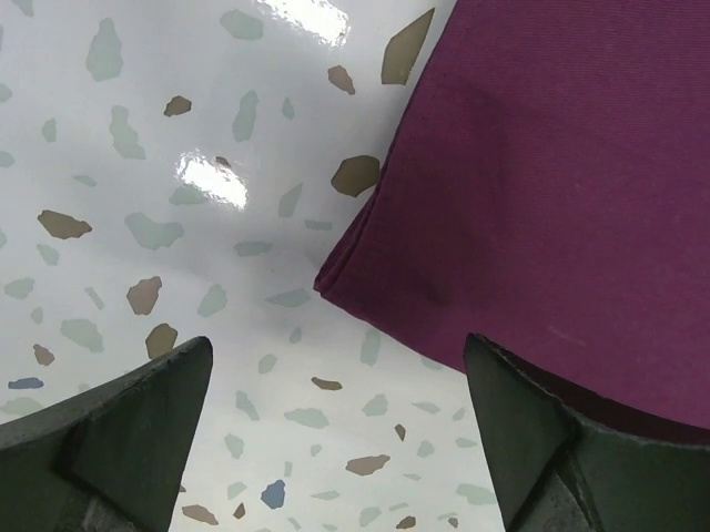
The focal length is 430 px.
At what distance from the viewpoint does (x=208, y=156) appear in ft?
0.52

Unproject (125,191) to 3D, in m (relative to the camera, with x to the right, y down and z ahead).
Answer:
(-0.089, -0.030, 0.162)

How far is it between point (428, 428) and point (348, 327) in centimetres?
6.7

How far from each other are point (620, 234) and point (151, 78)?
181 millimetres

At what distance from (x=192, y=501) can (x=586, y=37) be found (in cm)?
27.2

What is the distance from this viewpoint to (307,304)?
0.18 meters

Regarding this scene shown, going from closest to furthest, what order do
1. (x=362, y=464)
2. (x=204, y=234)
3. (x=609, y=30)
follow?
(x=609, y=30) → (x=204, y=234) → (x=362, y=464)

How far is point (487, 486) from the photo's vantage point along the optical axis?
222mm

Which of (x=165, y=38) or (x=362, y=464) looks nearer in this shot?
(x=165, y=38)

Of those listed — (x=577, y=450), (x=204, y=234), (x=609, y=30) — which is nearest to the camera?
(x=577, y=450)

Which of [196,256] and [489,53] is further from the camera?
[196,256]

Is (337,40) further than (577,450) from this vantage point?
Yes

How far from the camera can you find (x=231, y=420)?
8.08 inches

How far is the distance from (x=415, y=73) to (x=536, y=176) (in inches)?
2.26

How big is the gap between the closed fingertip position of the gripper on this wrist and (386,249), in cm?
4.1

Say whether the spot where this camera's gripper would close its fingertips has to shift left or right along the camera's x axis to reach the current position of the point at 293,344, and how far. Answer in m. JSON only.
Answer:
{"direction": "left", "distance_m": 0.022}

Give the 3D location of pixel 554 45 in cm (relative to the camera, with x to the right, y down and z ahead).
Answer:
(6.3, -7.4, 14.1)

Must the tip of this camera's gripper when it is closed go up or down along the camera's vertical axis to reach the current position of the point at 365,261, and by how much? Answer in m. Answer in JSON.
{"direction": "up", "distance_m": 0.028}

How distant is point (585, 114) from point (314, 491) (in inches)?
8.33

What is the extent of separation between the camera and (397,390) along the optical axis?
198 mm

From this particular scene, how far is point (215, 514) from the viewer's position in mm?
230

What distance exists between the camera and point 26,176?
0.16m

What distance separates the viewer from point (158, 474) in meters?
0.11

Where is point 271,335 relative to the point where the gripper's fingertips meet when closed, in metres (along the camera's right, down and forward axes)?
(-0.031, 0.004, 0.039)

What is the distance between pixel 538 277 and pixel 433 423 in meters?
0.09

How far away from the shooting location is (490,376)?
121mm

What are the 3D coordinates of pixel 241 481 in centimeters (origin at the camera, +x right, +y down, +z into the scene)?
(-6.2, 10.9, 22.1)
